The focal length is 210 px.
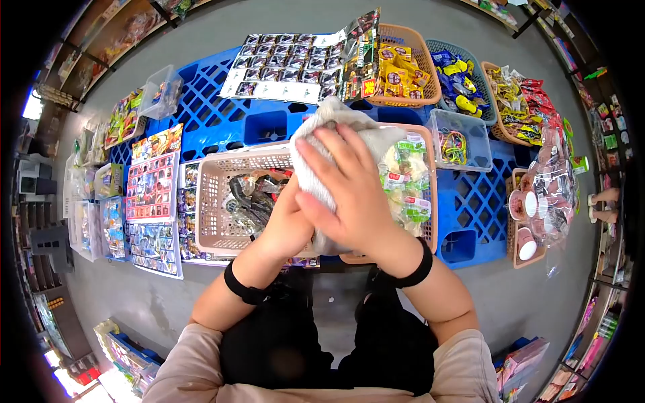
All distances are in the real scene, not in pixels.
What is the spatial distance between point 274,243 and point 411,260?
0.162 metres

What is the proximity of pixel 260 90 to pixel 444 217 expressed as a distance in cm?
67.8

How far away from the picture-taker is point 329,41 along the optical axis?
21.16 inches

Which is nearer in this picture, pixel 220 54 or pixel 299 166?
pixel 299 166

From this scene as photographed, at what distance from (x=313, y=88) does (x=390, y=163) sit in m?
0.336

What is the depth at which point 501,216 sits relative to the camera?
602 mm

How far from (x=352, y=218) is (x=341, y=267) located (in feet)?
1.711

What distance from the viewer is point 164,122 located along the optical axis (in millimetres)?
580

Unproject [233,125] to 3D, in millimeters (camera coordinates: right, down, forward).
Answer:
(-284, -262, 572)

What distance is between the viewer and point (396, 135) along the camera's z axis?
227mm

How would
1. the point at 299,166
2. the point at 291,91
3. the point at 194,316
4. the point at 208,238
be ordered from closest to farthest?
the point at 299,166 < the point at 194,316 < the point at 208,238 < the point at 291,91

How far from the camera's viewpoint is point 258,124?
1.905 ft

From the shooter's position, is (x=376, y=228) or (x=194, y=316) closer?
(x=376, y=228)

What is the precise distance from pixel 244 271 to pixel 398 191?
35.4 cm

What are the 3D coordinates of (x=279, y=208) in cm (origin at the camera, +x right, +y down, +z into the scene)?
(-4.9, 0.0, 22.5)

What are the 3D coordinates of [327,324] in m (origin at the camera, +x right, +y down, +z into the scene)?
(0.013, 0.422, 0.667)

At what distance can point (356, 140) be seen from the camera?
0.687 feet

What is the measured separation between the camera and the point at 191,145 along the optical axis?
576 mm

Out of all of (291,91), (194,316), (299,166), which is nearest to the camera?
(299,166)

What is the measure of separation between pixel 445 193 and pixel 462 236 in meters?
0.216

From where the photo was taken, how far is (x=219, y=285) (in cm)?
24.7

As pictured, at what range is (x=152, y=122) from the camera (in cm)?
58.1
